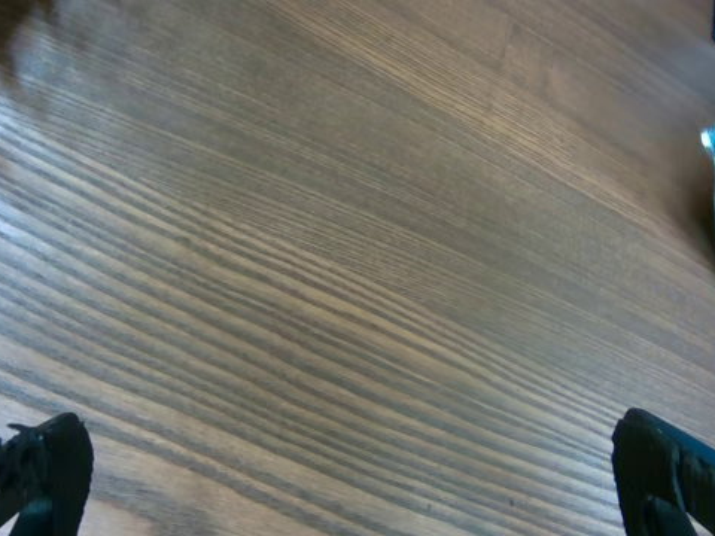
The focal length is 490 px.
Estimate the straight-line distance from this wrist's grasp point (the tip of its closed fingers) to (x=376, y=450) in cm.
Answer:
14.3

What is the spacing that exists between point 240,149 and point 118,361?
113 millimetres

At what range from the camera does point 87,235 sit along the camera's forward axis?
205mm

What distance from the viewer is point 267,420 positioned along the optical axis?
0.214 meters

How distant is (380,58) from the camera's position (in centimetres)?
28.5

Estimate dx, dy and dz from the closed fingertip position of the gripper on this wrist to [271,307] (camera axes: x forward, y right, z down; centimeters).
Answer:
(13.1, -4.0, -1.5)

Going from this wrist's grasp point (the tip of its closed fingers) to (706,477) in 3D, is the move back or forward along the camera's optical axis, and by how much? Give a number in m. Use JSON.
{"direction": "back", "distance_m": 0.030}

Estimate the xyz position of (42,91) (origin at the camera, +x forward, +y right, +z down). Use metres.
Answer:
(0.212, -0.139, -0.078)

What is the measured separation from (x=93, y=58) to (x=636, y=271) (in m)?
0.339

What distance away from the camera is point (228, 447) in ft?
0.675

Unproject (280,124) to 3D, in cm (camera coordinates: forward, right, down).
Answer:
(25.0, -4.0, -7.4)

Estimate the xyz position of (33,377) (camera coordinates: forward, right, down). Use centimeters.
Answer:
(18.7, -12.5, 4.2)

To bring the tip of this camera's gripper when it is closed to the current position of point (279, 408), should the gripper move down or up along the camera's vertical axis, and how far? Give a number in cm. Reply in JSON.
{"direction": "down", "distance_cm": 2.9}

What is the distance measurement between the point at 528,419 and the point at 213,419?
165 mm

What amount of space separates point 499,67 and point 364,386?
22.7 centimetres

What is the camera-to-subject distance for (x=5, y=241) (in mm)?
194

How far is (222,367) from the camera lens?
0.696ft

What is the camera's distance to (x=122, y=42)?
0.230 metres

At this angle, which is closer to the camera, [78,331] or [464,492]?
[78,331]

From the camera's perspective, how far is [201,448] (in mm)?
202

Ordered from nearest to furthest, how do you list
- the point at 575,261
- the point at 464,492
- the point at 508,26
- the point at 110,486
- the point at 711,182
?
the point at 110,486 → the point at 464,492 → the point at 575,261 → the point at 508,26 → the point at 711,182

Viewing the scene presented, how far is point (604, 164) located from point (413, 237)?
167 millimetres

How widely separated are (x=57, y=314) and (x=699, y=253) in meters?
0.403

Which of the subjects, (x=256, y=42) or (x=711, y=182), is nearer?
(x=256, y=42)

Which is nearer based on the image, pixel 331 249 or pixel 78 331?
pixel 78 331

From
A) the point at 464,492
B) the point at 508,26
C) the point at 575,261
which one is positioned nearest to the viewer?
the point at 464,492

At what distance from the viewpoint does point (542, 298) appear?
28.5 cm
